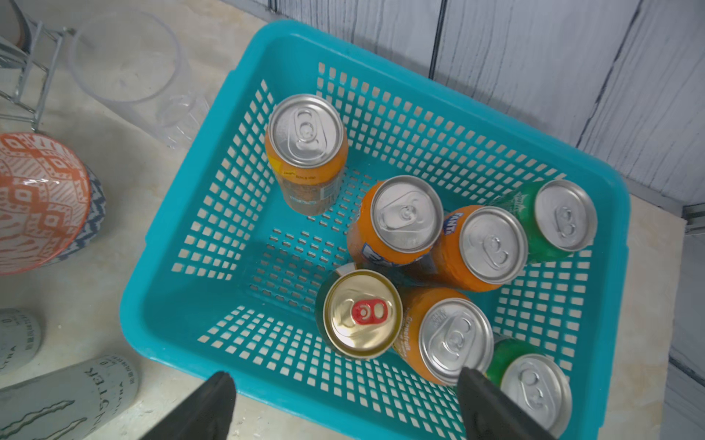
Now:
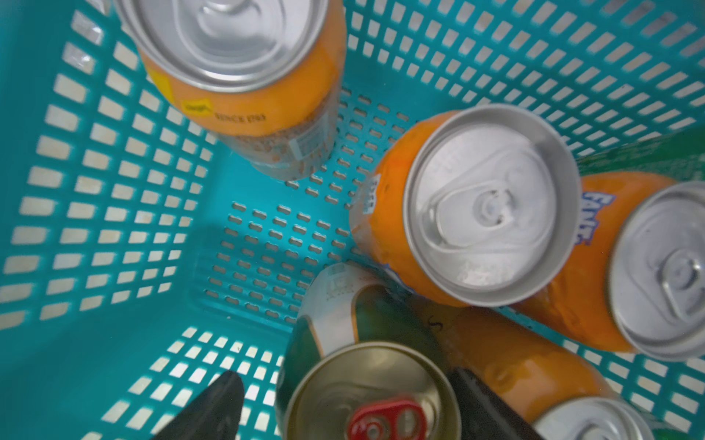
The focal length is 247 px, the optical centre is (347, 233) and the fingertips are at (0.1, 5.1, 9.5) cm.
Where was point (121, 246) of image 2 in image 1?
[219, 243]
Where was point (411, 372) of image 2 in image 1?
[378, 285]
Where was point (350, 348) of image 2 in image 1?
[351, 272]
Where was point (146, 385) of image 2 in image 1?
[217, 331]
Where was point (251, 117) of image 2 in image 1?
[310, 177]
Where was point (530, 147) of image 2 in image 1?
[422, 191]
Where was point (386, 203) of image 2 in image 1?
[366, 213]
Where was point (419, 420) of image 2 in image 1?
[381, 304]
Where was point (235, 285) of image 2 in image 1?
[269, 282]
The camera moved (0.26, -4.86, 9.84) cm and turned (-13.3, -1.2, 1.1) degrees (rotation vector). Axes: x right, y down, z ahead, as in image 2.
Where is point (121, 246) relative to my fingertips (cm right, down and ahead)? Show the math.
Same point in image 1: (219, 243)
Lens distortion: small
With the camera's turn undone = (219, 243) rotated by (13.3, 1.2, -1.1) degrees = (223, 188)
Parallax in x = 223 - 121 = 102 px
Pixels from centre = 223 - 347 = -124 px
Depth = (focal length · move right - pixels from centre · move ahead) / parallax = (247 · 0.26 - (-124) · 9.84) / 102 = (64.22 - (-1220.16)) / 102 = 1284.38 / 102 = 12.6 cm
Right of the camera = (x - centre x) · depth / focal length = (121 - 347) · 12.6 / 247 = -11.5 cm
Down from the camera = (y - centre y) · depth / focal length = (246 - 233) · 12.6 / 247 = 0.7 cm
From the fingertips = (right, down, depth) - fingertips = (-11.5, 0.7, 12.6) - (0.1, 5.1, 9.5) = (-11.6, -4.4, 3.1) cm
Between the fingers? no
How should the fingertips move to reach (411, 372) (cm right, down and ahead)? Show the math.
Same point in image 1: (378, 285)
Lens distortion: small
With the camera's turn undone = (378, 285) rotated by (13.3, 1.2, -1.1) degrees = (383, 226)
Parallax in y = 226 - 372 = -146 px
Pixels from centre = 226 - 233 = -7 px
Depth = (focal length · move down - pixels from centre · move ahead) / parallax = (247 · (-4.86) - (-7) · 9.84) / (-146) = (-1200.42 - (-68.88)) / (-146) = -1131.54 / (-146) = 7.8 cm
Right of the camera ≈ 2.0 cm
Down from the camera ≈ 4.0 cm
From the fingertips = (right, down, depth) - fingertips = (2.0, 4.0, 7.8) - (0.1, 5.1, 9.5) = (1.9, -1.1, -1.7) cm
Between the fingers? maybe
